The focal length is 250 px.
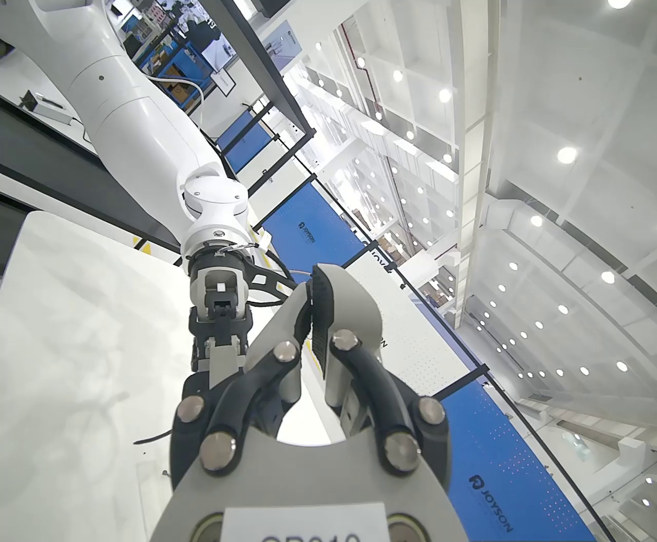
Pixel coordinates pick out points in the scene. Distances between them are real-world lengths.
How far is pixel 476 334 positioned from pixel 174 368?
576.4 cm

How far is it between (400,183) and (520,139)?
2.094m

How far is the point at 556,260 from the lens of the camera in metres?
2.899

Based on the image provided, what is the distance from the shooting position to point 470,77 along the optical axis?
221.8 cm

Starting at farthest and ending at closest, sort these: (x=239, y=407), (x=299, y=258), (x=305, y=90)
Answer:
(x=305, y=90), (x=299, y=258), (x=239, y=407)

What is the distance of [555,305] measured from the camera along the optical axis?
330.7 cm

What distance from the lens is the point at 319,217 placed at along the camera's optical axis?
202.1cm

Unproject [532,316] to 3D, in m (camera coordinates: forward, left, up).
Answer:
(3.860, -3.418, -0.966)

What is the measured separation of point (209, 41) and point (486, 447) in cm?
324.2

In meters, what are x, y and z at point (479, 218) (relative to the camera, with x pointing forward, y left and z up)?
(3.481, -2.251, 0.555)

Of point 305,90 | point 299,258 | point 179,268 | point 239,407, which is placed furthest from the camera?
point 305,90

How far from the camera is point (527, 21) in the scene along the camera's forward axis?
5.874ft

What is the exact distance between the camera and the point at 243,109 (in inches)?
97.52

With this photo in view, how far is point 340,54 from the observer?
137.39 inches

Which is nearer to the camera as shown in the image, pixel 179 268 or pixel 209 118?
pixel 179 268

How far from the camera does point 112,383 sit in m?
0.289

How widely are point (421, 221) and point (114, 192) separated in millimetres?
4602

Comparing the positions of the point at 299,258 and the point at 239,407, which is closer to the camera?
the point at 239,407

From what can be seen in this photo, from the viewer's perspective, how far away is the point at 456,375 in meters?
1.254

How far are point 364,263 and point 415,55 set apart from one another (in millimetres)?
2742

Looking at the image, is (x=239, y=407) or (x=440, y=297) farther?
(x=440, y=297)

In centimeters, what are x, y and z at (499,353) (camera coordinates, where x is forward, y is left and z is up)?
(469.4, -347.8, -189.9)

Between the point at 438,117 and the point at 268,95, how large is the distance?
298.3cm
